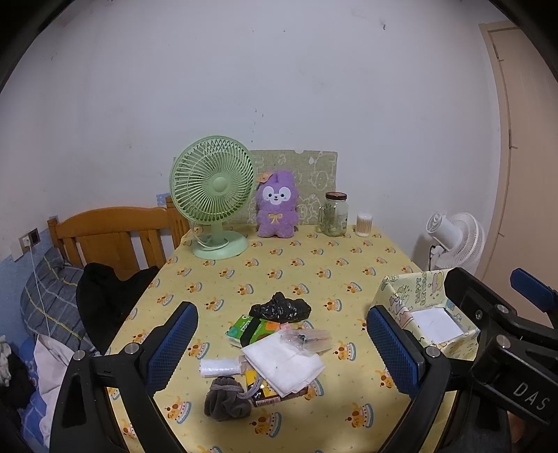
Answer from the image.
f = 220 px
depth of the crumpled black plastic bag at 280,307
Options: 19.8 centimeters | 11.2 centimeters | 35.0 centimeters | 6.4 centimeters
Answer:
35.0 centimeters
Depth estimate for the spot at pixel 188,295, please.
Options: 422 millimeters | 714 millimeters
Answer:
422 millimeters
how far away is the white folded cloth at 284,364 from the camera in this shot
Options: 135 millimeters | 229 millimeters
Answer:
229 millimeters
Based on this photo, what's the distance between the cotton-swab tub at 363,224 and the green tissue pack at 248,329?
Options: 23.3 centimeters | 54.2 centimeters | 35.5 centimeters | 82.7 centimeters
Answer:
54.2 centimeters
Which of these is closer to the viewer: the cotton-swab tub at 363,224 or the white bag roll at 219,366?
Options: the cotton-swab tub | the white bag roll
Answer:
the white bag roll
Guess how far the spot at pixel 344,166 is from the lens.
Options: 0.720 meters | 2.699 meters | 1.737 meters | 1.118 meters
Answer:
0.720 meters
